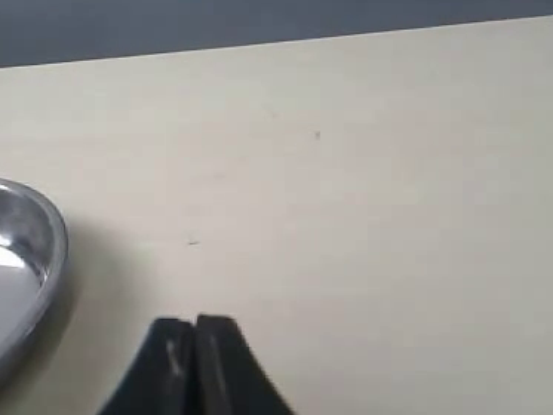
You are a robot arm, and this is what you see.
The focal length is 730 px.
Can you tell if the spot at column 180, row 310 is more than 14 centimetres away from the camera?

yes

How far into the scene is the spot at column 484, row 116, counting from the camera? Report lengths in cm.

around 48.2 centimetres

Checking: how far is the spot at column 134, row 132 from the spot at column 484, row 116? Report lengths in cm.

around 24.1 centimetres

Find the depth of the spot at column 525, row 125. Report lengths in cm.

around 46.7 centimetres

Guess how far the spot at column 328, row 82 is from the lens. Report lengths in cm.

around 55.3 centimetres

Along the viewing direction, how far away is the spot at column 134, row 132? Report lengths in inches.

around 20.9 inches

